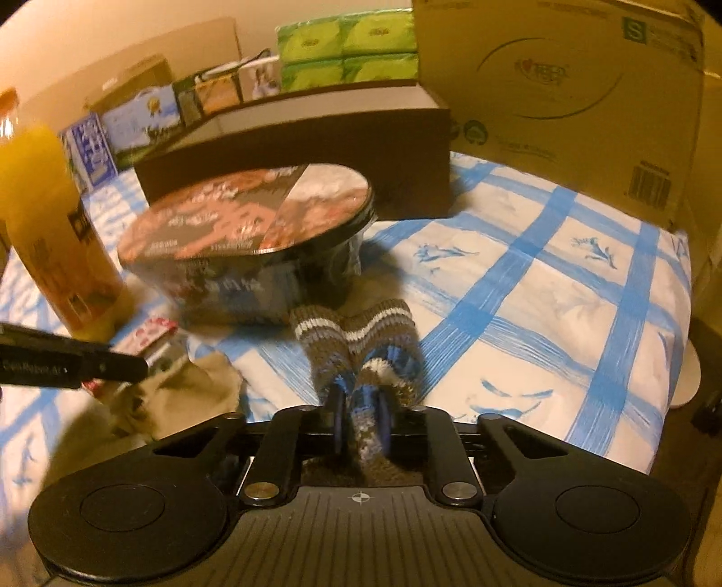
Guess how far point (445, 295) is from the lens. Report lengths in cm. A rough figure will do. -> It's roughly 26 cm from the lens.
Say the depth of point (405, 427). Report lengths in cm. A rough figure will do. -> Maybe 9 cm.
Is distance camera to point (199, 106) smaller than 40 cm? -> no
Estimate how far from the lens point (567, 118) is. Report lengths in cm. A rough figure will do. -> Depth: 30 cm.
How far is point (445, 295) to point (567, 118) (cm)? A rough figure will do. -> Looks like 30 cm.
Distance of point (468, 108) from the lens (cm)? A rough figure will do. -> Approximately 40 cm.
